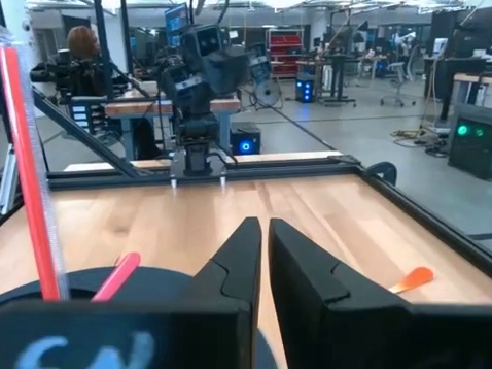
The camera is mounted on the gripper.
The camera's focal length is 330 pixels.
The lateral and vertical move bringing the gripper in line with the orange utensil located at [420, 276] is 23.3 cm to the right and 21.1 cm down.
Ignoring sideways offset, the orange utensil located at [420, 276] is ahead of the fingertips along the approach axis by 26.3 cm.
